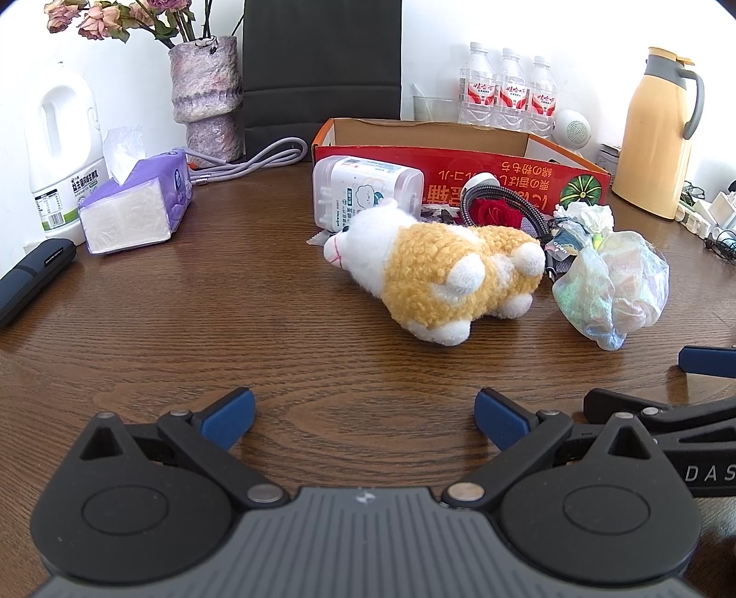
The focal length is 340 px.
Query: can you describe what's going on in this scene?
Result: a gripper is reaching over a dark wooden table with a tan and white plush toy lying in the middle. behind the toy are a clear container, a red cardboard box and some bottles, and a crumpled shiny wrapper sits to its right. on the left there's a white jug and a purple pack of tissues.
Query: What's the straight distance from the red cardboard box at (x=460, y=151) over to the purple tissue box at (x=138, y=206)?
Result: About 30cm
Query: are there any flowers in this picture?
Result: yes, there are some pinkish flowers in a vase at the back left.
Query: Judge whether the yellow-and-white plush toy at (x=442, y=280) lies more than 25cm away from the camera.
Result: No
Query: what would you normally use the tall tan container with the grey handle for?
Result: keeping drinks hot and pouring them
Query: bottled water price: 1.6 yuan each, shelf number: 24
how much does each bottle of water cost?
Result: 1.6 yuan
